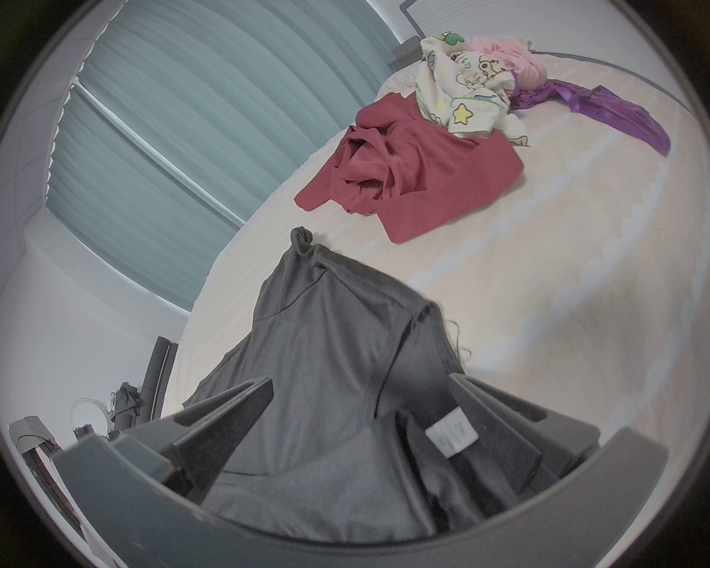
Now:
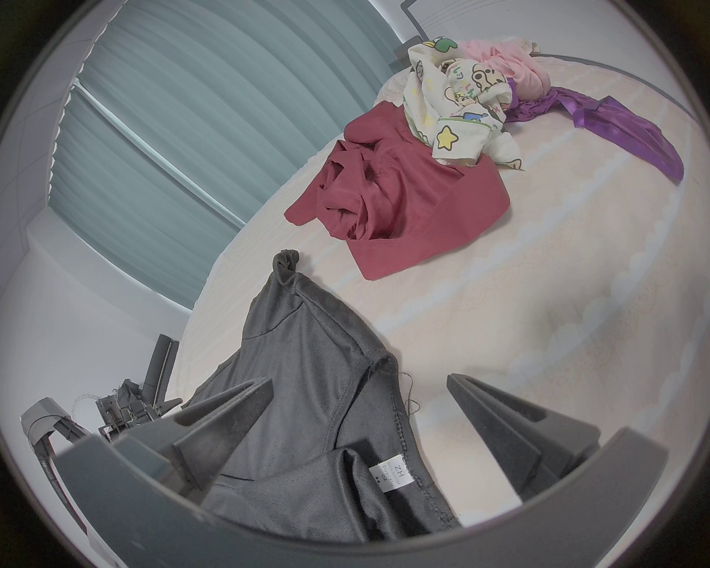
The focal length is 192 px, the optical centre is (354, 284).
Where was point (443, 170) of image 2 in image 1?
[460, 142]
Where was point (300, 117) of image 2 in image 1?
[300, 115]
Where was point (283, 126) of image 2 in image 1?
[283, 125]
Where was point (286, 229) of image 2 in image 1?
[294, 217]
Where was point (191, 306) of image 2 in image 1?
[190, 307]
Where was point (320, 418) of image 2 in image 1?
[354, 387]
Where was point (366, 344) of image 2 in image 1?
[405, 297]
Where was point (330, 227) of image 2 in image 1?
[347, 203]
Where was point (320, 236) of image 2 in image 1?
[335, 215]
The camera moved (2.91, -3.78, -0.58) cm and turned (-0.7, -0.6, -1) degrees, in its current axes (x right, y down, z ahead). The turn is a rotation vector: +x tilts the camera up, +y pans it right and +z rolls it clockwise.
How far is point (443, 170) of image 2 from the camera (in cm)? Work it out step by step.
In image 1: (460, 142)
Lens distortion: too large to triangulate
Depth ~ 15.8 cm
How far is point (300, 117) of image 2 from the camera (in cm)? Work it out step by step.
In image 1: (300, 115)
Lens distortion: too large to triangulate
Depth ~ 101.4 cm
